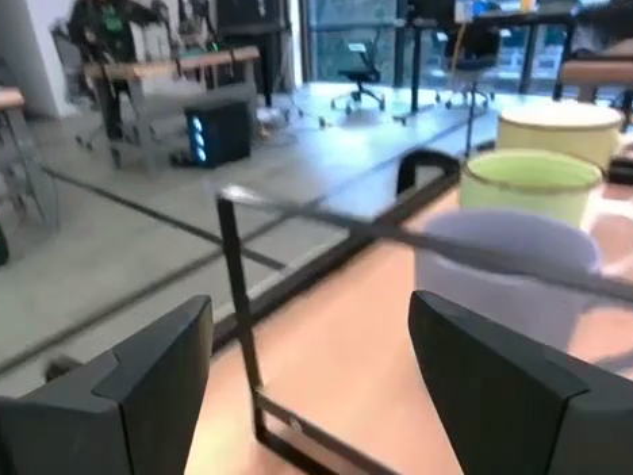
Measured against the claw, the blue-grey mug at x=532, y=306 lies right.
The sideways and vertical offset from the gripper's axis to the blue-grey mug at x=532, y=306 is 105 millimetres right and 39 millimetres down.
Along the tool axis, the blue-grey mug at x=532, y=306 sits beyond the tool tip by 73 millimetres.
